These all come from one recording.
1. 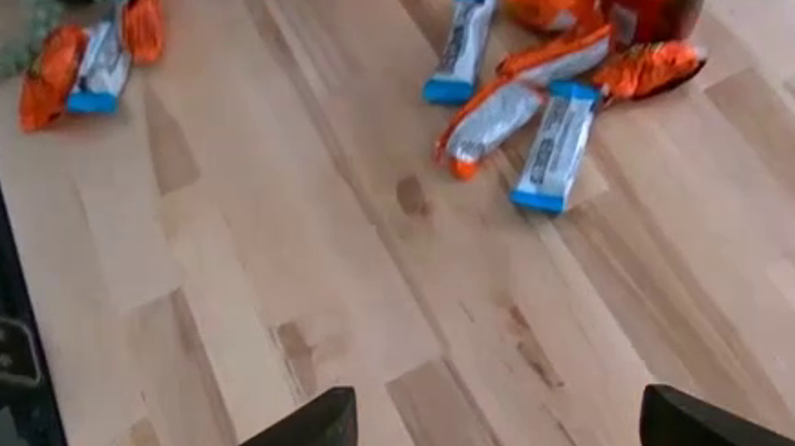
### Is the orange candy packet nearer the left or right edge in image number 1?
Right.

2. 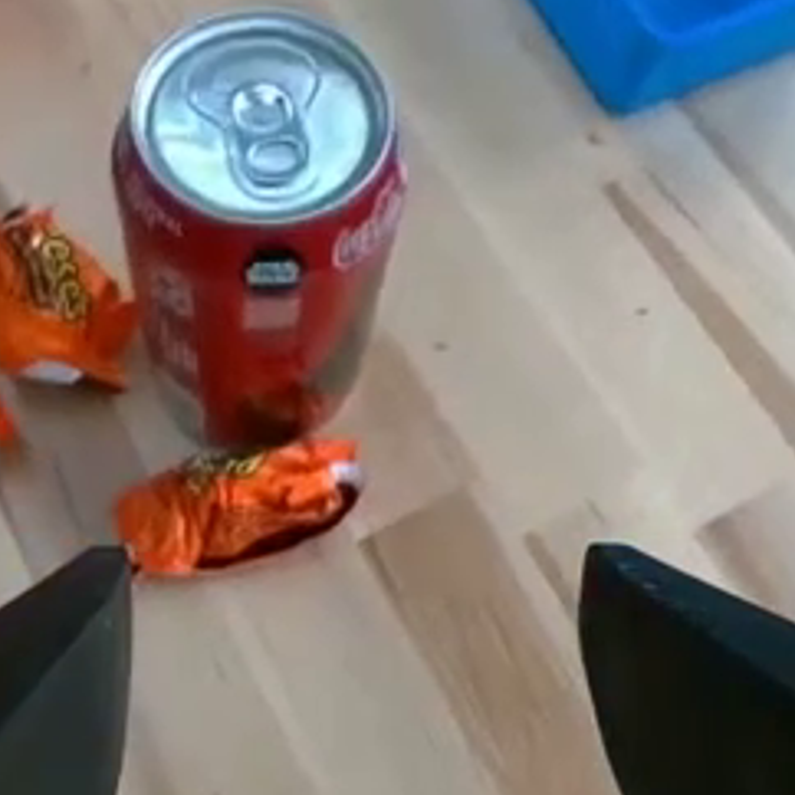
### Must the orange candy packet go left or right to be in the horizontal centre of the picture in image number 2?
Right.

